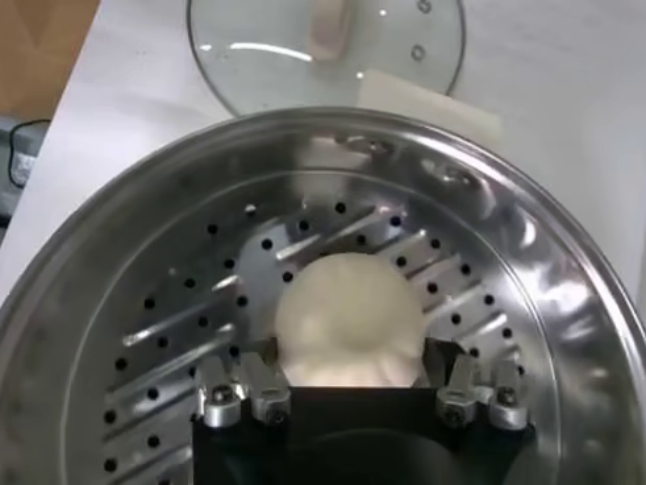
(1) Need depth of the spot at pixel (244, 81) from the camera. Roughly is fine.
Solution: About 43 cm.
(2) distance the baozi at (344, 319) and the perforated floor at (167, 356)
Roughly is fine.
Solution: About 10 cm.
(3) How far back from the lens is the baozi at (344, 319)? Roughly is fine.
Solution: About 23 cm.
